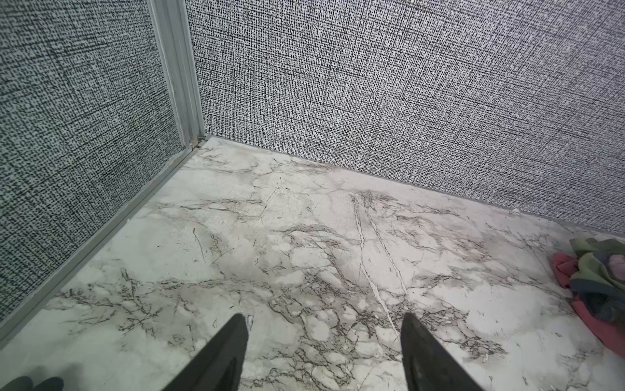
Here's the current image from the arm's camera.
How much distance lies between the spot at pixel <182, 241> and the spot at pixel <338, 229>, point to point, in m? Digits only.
0.237
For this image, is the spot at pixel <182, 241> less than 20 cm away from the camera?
No.
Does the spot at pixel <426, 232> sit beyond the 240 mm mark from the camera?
Yes.
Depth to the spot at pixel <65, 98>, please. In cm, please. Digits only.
27.2
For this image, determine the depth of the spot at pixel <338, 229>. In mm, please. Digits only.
380
